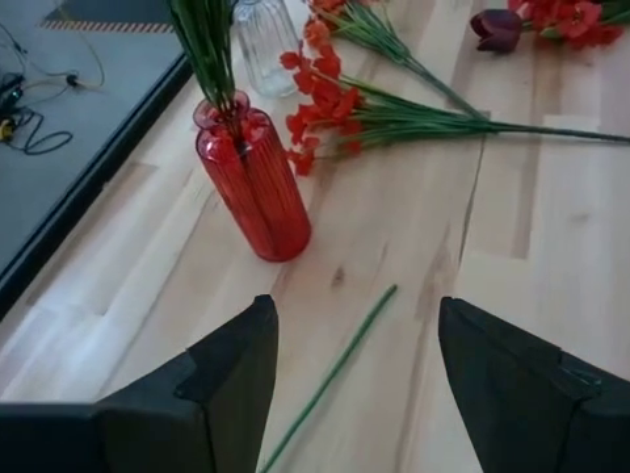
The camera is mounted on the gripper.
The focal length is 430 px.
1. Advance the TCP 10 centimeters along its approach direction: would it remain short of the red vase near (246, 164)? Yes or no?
Yes.
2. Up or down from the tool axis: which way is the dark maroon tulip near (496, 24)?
Up.
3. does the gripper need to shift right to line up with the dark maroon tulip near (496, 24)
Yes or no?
Yes.
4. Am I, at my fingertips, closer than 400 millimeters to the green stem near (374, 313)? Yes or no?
Yes.
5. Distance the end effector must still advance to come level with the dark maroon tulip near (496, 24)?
36.8 centimeters.
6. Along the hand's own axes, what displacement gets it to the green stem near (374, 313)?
2.7 centimeters to the right, then 9.4 centimeters down, then 16.6 centimeters forward.
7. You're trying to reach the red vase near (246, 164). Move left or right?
Left.
